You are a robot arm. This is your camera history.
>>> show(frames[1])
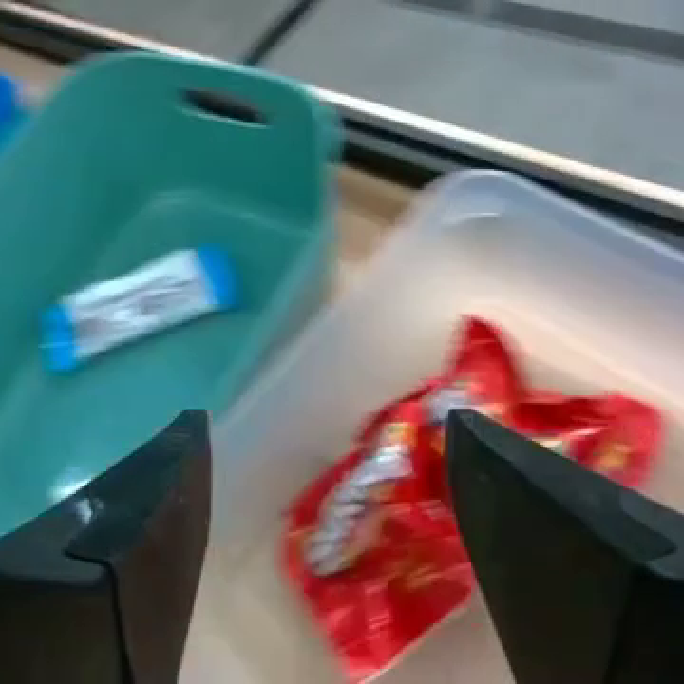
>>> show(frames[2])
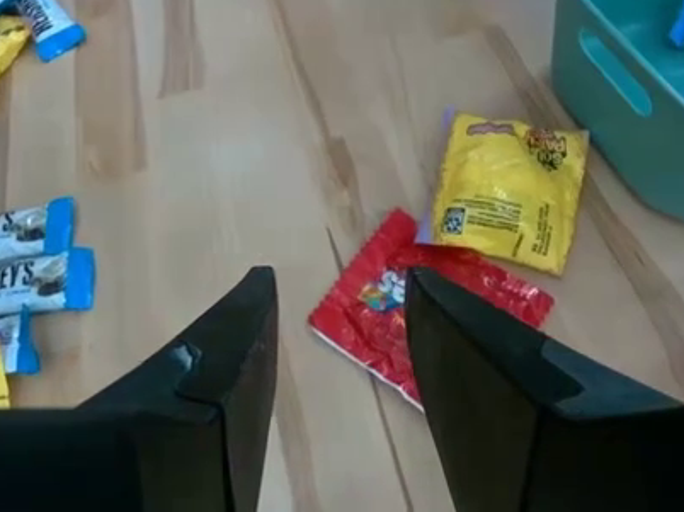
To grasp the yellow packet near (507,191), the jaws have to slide right.
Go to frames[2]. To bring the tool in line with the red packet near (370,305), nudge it right.
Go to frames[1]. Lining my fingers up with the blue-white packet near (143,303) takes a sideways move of 74 millimeters left.
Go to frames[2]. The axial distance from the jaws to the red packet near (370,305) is 124 millimeters.
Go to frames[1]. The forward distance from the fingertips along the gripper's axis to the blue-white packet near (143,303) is 172 millimeters.
